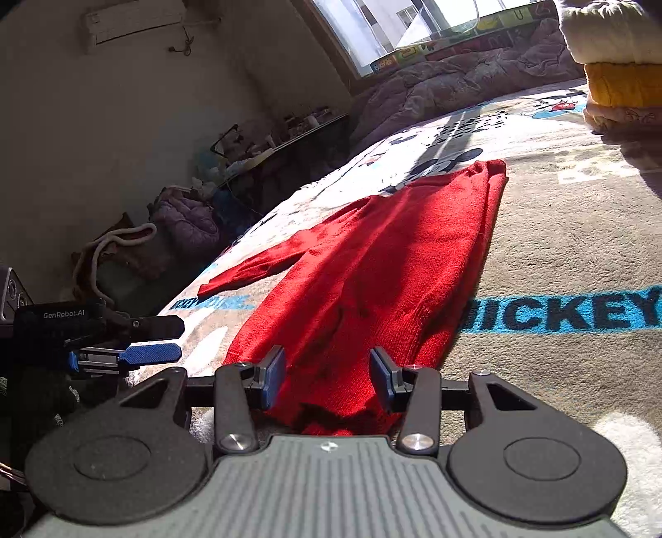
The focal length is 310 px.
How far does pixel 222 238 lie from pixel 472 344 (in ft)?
4.141

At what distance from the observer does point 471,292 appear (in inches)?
8.10

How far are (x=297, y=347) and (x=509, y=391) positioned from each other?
0.181 m

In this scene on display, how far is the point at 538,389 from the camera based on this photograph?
121 mm

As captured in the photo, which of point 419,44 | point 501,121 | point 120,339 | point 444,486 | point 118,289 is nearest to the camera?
point 444,486

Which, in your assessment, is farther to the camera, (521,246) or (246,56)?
(246,56)

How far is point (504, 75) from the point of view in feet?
3.119

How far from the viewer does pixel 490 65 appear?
1.014 metres

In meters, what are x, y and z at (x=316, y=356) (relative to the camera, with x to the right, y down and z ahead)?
(-0.008, 0.054, 0.214)

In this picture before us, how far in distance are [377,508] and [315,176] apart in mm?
1970

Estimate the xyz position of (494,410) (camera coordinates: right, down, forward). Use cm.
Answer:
(4.1, 3.2, 6.4)

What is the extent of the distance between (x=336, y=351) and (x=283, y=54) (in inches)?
89.94

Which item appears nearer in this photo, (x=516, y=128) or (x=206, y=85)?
(x=516, y=128)

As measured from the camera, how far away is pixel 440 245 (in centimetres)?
23.8

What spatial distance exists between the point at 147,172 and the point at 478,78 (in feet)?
5.953

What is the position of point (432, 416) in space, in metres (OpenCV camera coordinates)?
(0.026, 0.033, 0.067)

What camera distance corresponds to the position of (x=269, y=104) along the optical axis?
6.868ft

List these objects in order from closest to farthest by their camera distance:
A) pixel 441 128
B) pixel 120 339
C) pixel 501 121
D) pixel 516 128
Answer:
pixel 120 339 → pixel 516 128 → pixel 501 121 → pixel 441 128

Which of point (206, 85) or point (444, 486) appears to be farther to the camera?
point (206, 85)

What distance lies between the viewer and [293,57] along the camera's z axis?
5.707 feet

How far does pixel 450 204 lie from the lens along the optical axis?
0.279 m

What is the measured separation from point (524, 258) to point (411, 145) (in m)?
0.751

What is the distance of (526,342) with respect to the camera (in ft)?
0.482
